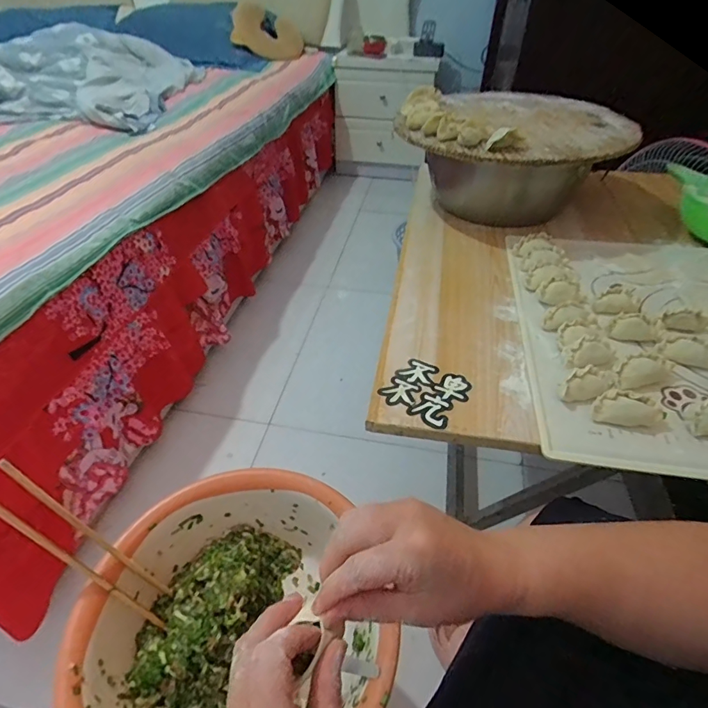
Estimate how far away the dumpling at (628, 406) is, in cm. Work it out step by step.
Endpoints: (592, 403), (664, 416)
Real size ≈ 6.7 cm
Apparent size = sqrt((664 - 592)^2 + (416 - 403)^2) = 73 px
Focal length ≈ 440 px
Depth = focal length * real size / apparent size = 440 * 6.7 / 73 = 40.4 cm
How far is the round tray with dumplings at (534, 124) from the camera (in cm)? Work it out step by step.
Endpoints: (394, 120), (642, 135)
Real size ≈ 37.4 cm
Apparent size = sqrt((642 - 394)^2 + (135 - 120)^2) = 248 px
Depth = focal length * real size / apparent size = 440 * 37.4 / 248 = 66.4 cm
